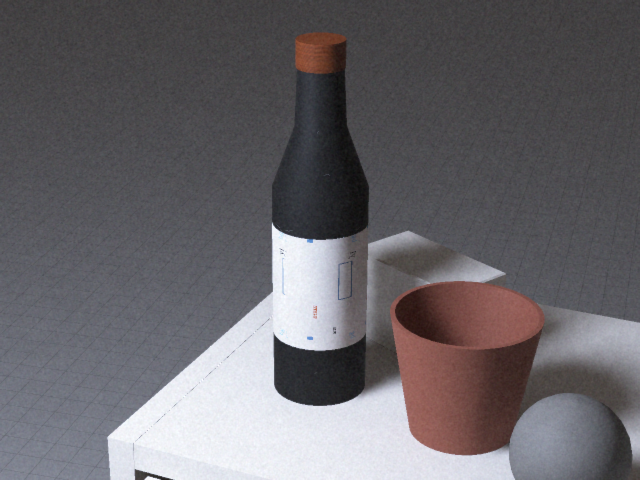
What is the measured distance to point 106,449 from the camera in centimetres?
132.7

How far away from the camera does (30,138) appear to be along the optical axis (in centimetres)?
224.5

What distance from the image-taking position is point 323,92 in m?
0.760

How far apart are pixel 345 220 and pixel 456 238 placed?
1.077 meters

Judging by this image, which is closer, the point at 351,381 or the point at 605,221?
the point at 351,381

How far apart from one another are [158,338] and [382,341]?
2.293 feet

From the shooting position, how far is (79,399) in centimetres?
142.0

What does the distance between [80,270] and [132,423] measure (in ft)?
3.139

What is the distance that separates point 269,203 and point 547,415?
4.247 feet

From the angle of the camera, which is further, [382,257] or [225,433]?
[382,257]

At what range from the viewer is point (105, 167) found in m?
2.111

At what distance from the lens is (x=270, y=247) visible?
181.0cm

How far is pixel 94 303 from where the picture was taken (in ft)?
5.388

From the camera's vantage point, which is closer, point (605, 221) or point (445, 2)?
point (605, 221)

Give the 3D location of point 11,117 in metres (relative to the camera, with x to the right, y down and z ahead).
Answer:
(-0.561, -0.223, 2.355)

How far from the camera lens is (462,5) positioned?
3210 millimetres

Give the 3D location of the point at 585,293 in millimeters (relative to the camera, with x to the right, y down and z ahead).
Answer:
(343, 69, 1675)
